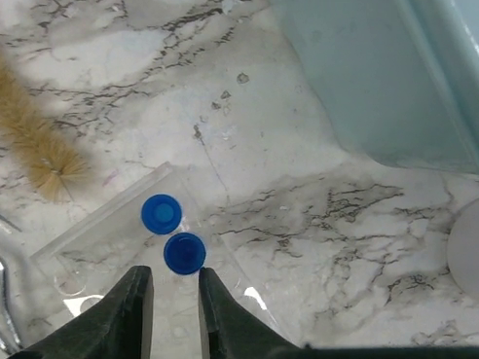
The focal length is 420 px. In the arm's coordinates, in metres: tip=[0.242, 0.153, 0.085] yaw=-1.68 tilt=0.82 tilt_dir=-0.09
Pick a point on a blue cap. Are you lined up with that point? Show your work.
Blue cap: pixel (185, 252)
Going straight down, the gripper lands at: (183, 252)
Offset right in the image ≈ 0.004 m
Offset up in the image ≈ 0.011 m
Image right, in the arm's axes = (cos(yaw), sin(yaw)) = (cos(-1.68), sin(-1.68)) = (-0.109, -0.994)
Image up, in the arm's axes = (-sin(yaw), cos(yaw)) = (0.994, -0.109)
Move = offset right × image right + offset up × image up = 0.004 × (-0.109, -0.994) + 0.011 × (0.994, -0.109) = (0.010, -0.005) m
Goal = tip + move = (0.242, 0.153) + (0.010, -0.005) = (0.252, 0.148) m
Length of the move = √(0.010² + (-0.005)²) = 0.011 m
Lined up (within 0.02 m)? 0.011 < 0.02, so yes
